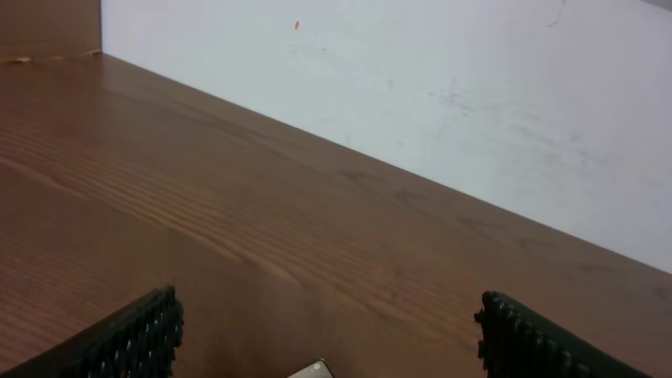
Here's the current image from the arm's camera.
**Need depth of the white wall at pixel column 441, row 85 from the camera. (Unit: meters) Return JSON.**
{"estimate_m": 0.540}

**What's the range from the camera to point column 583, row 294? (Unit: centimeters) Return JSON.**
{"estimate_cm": 46.8}

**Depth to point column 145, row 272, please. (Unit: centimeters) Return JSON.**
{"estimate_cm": 27.9}

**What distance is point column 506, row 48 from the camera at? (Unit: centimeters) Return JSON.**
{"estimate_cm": 50.5}

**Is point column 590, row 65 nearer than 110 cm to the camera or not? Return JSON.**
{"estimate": true}

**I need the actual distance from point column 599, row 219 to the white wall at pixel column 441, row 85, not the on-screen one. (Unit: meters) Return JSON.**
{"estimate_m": 0.383}

